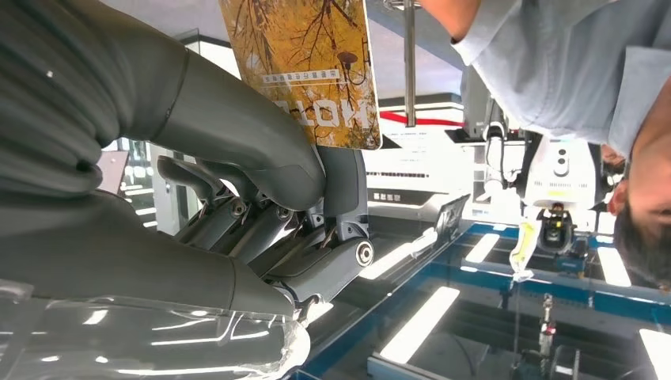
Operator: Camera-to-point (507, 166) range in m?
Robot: About 1.82 m.
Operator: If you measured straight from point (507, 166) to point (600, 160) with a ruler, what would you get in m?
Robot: approx 0.40 m
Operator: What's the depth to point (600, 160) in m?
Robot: Depth: 1.60 m.
